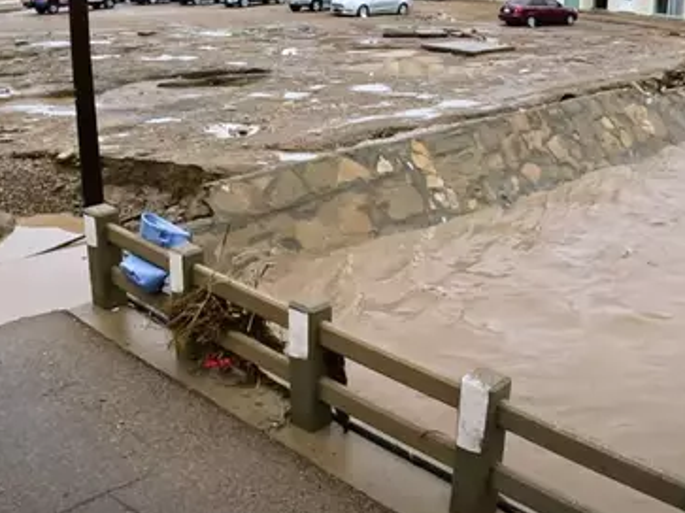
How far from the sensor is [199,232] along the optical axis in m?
11.4

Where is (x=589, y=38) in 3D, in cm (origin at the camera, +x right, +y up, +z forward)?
(851, 757, 3301)

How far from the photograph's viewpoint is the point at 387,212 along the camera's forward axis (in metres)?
13.6

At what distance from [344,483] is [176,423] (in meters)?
1.27

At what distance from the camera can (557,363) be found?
9614 mm

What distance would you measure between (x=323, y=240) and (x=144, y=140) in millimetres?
4313

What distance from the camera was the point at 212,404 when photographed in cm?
634

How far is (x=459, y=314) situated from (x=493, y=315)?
1.24 ft

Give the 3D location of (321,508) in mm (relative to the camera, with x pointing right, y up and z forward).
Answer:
(-121, -1402, 5237)

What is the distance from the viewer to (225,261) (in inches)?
455

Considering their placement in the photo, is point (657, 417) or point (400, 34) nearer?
point (657, 417)

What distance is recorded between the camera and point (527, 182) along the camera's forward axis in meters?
16.2

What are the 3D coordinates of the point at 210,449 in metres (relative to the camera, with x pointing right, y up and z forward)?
(-0.83, -1.21, 5.78)

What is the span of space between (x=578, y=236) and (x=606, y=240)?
0.39 meters

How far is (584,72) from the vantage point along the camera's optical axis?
24.0 metres

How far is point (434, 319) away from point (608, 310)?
6.87ft

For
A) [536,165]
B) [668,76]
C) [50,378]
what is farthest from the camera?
[668,76]

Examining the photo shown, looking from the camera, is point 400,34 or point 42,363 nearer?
point 42,363

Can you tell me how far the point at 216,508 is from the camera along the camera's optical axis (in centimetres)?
519

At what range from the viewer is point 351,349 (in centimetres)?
559

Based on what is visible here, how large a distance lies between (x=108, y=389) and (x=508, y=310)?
5759 mm

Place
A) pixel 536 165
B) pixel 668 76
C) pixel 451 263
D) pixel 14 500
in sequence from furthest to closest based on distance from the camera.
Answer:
pixel 668 76 > pixel 536 165 > pixel 451 263 > pixel 14 500

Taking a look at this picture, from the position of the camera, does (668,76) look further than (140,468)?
Yes
